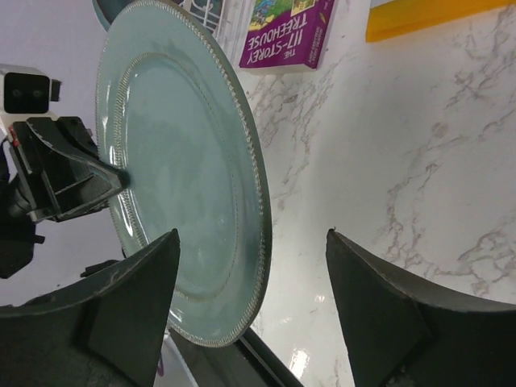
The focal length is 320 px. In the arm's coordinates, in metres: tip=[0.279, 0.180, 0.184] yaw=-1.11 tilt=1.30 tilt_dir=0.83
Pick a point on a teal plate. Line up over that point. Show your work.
Teal plate: pixel (176, 126)
Going straight down, the gripper lands at: (252, 238)
Gap right in the picture ≈ -0.052 m
Gap up in the picture ≈ 0.073 m
Picture right, in the arm's axes = (cos(yaw), sin(yaw)) = (cos(-1.11), sin(-1.11)) = (0.445, -0.896)
Picture up, in the arm's axes = (-sin(yaw), cos(yaw)) = (0.896, 0.445)
Move = gap right × picture right + gap up × picture up = -0.052 × (0.445, -0.896) + 0.073 × (0.896, 0.445) = (0.042, 0.079) m
Target = tip + move = (0.279, 0.180) + (0.042, 0.079) = (0.321, 0.259) m
Length of the move = √(0.042² + 0.079²) = 0.089 m
Lined up to begin with (within 0.02 m)? 0.089 ≥ 0.02, so no
